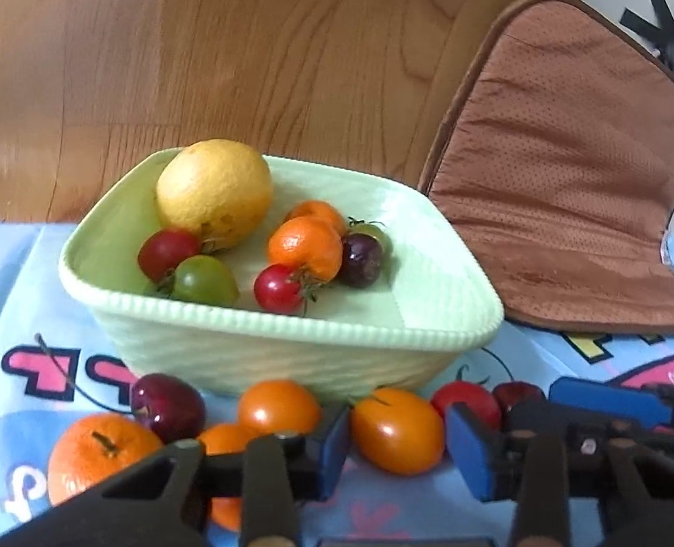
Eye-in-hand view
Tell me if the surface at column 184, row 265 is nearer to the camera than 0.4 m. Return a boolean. True
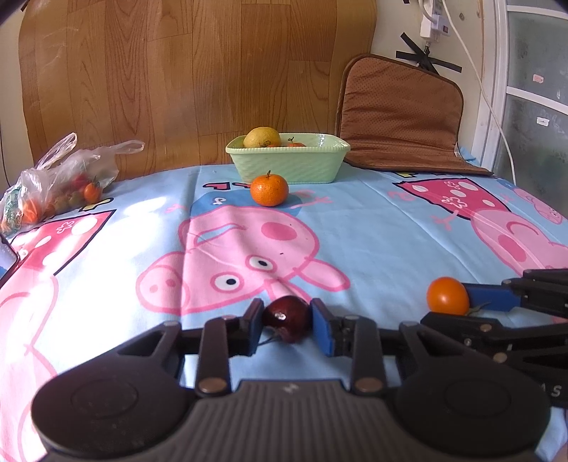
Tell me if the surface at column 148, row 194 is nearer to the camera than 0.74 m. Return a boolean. True
